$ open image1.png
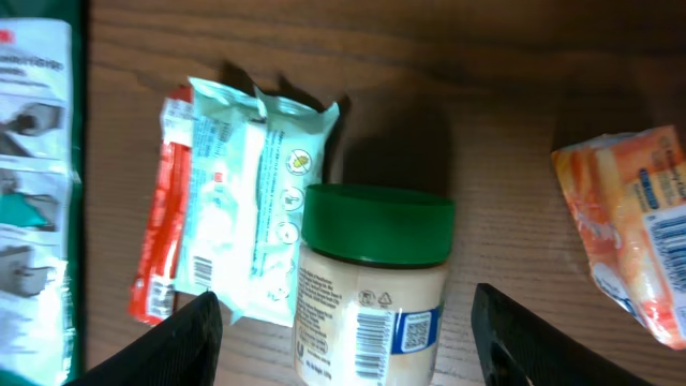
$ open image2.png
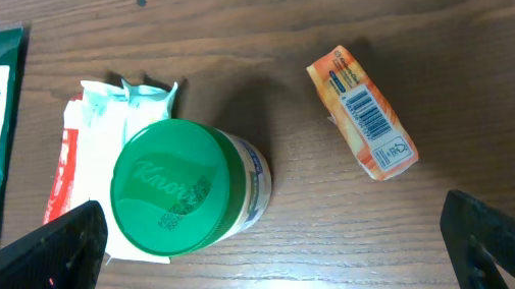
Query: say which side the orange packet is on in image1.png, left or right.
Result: left
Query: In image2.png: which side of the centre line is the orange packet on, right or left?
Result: right
